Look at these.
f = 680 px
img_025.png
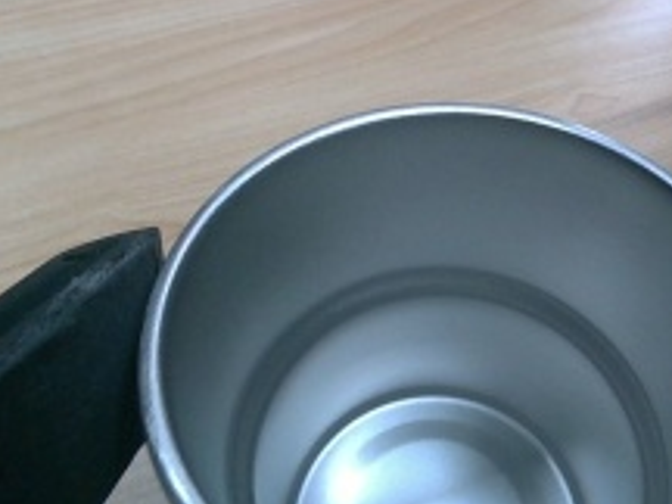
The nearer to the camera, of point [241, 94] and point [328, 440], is point [328, 440].
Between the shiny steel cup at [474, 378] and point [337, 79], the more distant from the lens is point [337, 79].
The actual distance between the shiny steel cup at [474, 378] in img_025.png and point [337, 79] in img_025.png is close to 0.16 m.
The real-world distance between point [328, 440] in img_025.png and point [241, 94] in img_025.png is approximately 0.16 m.
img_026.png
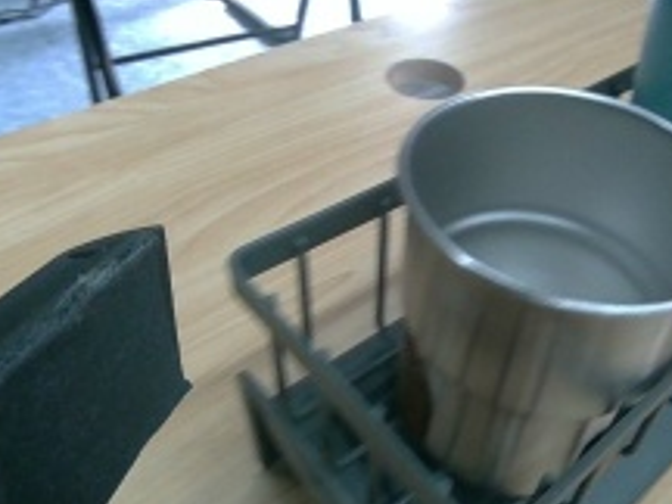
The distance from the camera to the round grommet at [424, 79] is 0.42 m.
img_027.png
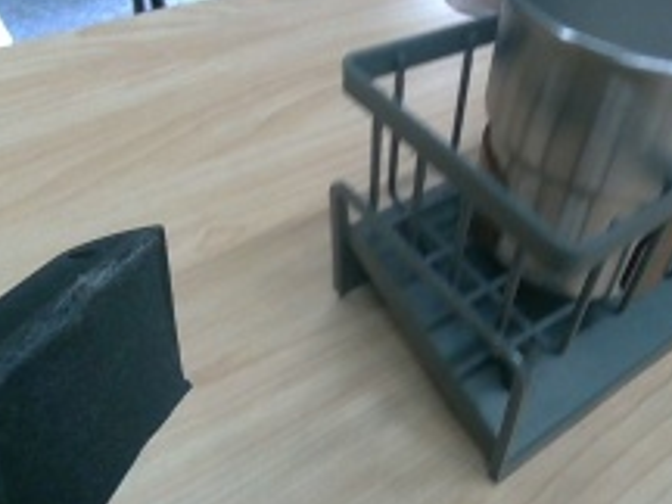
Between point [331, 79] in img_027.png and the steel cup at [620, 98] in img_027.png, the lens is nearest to the steel cup at [620, 98] in img_027.png.
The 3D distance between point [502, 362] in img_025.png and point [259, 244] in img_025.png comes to 0.05 m.
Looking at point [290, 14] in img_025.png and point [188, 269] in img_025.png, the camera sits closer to point [188, 269] in img_025.png.
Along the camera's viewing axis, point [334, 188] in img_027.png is 0.22 m out.
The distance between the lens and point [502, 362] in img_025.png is 0.12 m.
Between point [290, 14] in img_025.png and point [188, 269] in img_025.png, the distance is 0.22 m.
